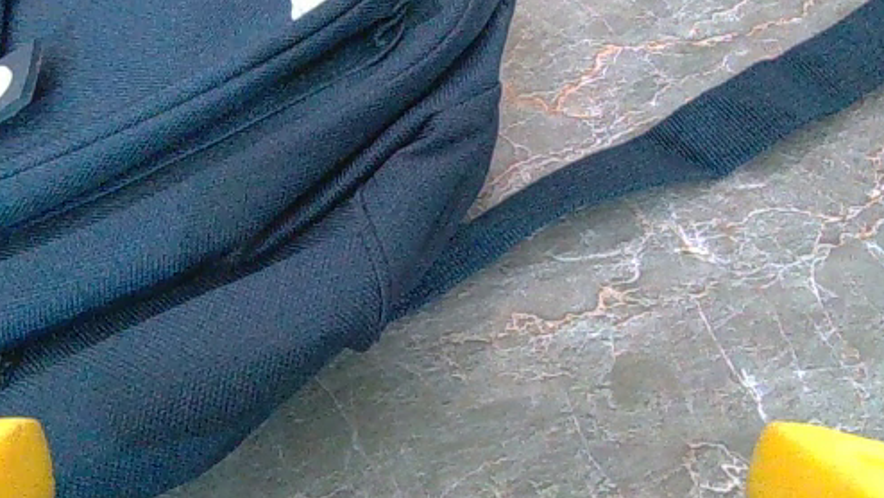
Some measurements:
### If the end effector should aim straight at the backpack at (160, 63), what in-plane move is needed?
left: 57 millimeters and up: 28 millimeters

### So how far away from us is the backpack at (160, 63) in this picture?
approx. 164 millimeters

